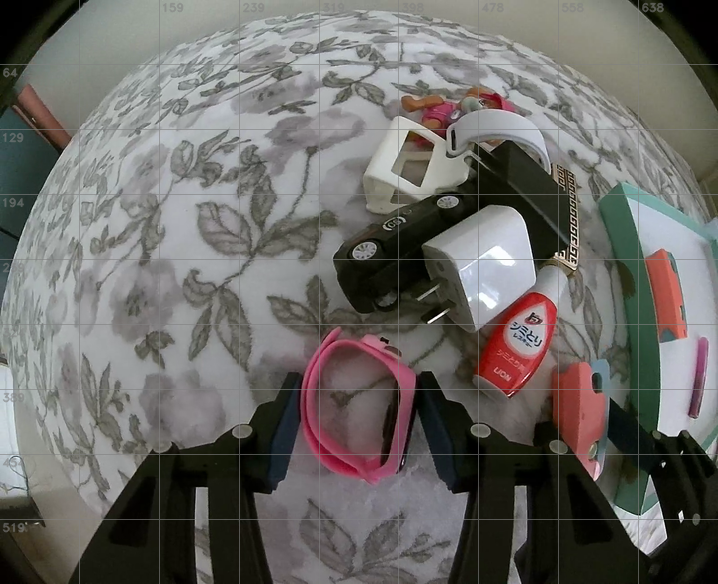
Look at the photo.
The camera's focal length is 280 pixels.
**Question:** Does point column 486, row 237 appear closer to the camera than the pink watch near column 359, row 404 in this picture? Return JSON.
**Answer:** {"result": true}

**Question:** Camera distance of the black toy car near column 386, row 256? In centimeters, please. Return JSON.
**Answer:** {"result_cm": 10.4}

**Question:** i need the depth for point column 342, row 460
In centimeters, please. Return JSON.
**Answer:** {"result_cm": 10.8}

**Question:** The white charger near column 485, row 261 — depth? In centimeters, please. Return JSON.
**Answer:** {"result_cm": 9.6}

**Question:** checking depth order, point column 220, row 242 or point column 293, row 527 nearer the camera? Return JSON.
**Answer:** {"result": "point column 293, row 527"}

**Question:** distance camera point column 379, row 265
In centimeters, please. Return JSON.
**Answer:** {"result_cm": 10.5}

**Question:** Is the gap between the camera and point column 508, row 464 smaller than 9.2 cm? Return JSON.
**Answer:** {"result": true}

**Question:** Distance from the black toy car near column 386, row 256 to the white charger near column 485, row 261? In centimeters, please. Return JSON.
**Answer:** {"result_cm": 3.8}

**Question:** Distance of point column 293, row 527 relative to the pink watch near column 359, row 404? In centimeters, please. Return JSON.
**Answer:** {"result_cm": 7.9}

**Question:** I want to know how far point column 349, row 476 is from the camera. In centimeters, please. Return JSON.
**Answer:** {"result_cm": 11.4}

